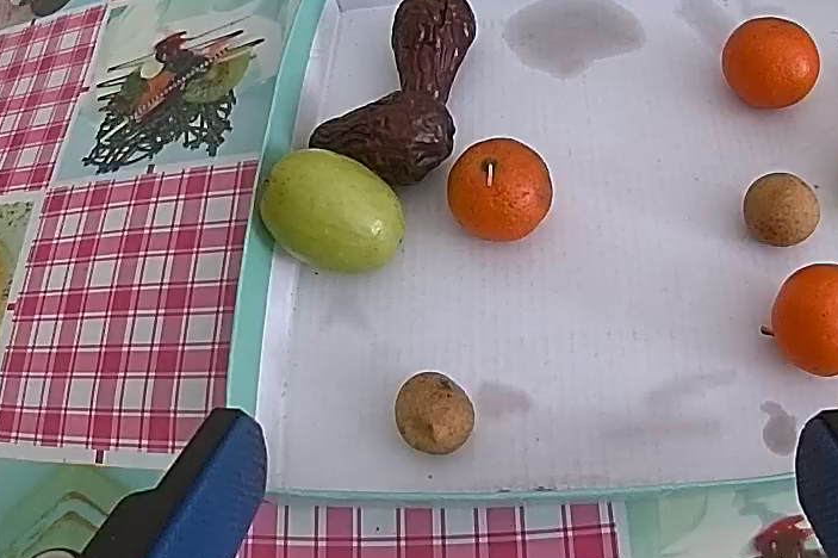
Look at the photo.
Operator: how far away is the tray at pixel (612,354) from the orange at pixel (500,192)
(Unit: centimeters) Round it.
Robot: My estimate is 7 centimeters.
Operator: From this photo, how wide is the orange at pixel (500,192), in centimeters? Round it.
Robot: 4 centimeters or so.
